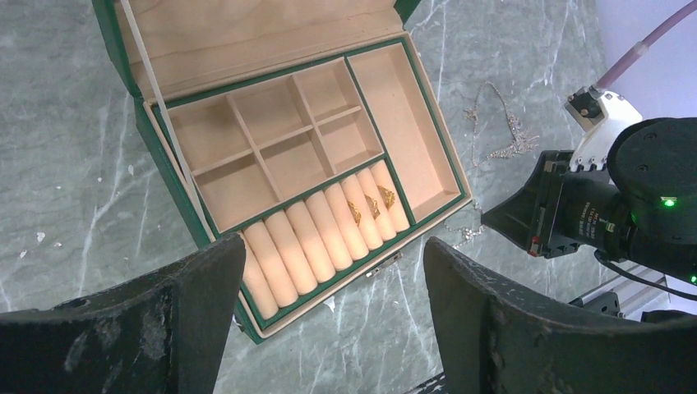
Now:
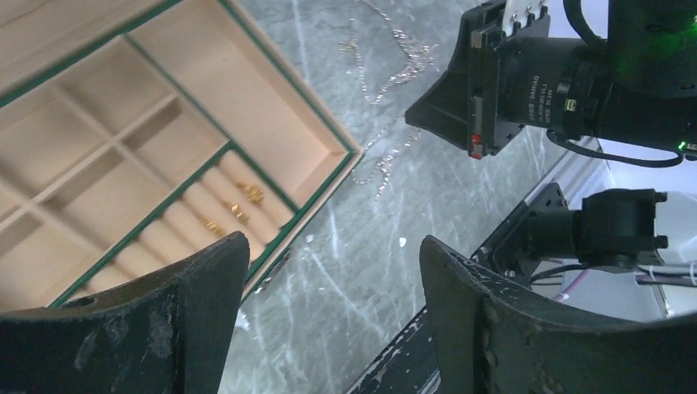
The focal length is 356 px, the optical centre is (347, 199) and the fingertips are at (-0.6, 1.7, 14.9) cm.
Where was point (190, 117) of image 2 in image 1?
[360, 127]
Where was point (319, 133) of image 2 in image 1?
[440, 172]
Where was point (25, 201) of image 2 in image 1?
[254, 145]
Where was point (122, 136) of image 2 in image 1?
[321, 124]
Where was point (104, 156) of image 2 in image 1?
[305, 133]
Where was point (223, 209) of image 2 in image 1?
[366, 201]
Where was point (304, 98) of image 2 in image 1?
[441, 140]
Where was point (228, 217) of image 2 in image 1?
[367, 209]
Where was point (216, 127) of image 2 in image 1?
[380, 140]
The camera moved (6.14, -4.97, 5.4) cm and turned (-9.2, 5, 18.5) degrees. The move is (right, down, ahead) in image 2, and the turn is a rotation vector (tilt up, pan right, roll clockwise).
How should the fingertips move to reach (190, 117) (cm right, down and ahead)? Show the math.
In image 1: (360, 127)
Lens distortion: small
With the camera's turn undone = (360, 127) rotated by (9.2, -5, -18.5) degrees = (295, 70)
Shift in x = 295 - 190 = 105 px
Pixels from centre = 295 - 347 = -52 px
Depth = (focal length * move right - pixels from centre * move ahead) / shift = (356 * 6.14 - (-52) * 5.4) / 105 = (2185.84 - (-280.8)) / 105 = 2466.64 / 105 = 23.5 cm
Right of the camera = (x - centre x) * depth / focal length = (190 - 347) * 23.5 / 356 = -10.4 cm
Down from the camera = (y - centre y) * depth / focal length = (117 - 199) * 23.5 / 356 = -5.4 cm
Offset = (right, down, depth) - fingertips = (-10.4, -5.4, 23.5) - (-0.6, 1.7, 14.9) = (-9.8, -7.1, 8.6) cm
If I closed now, would that point be between the fingertips? no
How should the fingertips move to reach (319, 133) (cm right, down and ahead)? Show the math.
In image 1: (440, 172)
Lens distortion: small
With the camera's turn undone = (440, 172) rotated by (9.2, -5, -18.5) degrees = (388, 91)
Shift in x = 388 - 319 = 69 px
Pixels from centre = 388 - 347 = 41 px
Depth = (focal length * move right - pixels from centre * move ahead) / shift = (356 * 6.14 - 41 * 5.4) / 69 = (2185.84 - 221.4) / 69 = 1964.44 / 69 = 28.5 cm
Right of the camera = (x - centre x) * depth / focal length = (319 - 347) * 28.5 / 356 = -2.2 cm
Down from the camera = (y - centre y) * depth / focal length = (133 - 199) * 28.5 / 356 = -5.3 cm
Offset = (right, down, depth) - fingertips = (-2.2, -5.3, 28.5) - (-0.6, 1.7, 14.9) = (-1.6, -7.0, 13.6) cm
If I closed now, would that point be between the fingertips? no
